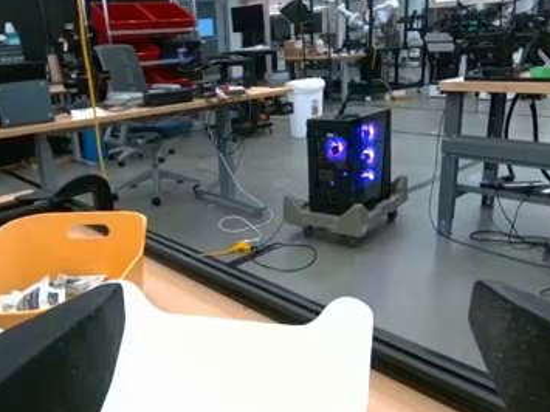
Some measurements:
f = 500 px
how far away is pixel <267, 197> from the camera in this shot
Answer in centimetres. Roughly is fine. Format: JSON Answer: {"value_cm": 353}
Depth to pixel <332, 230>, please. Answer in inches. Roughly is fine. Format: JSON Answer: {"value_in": 116}
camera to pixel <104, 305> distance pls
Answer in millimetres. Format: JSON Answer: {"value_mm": 93}
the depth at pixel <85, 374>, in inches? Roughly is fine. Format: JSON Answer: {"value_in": 3}
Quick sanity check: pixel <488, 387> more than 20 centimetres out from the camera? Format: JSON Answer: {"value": true}
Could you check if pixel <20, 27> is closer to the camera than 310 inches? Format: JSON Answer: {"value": true}
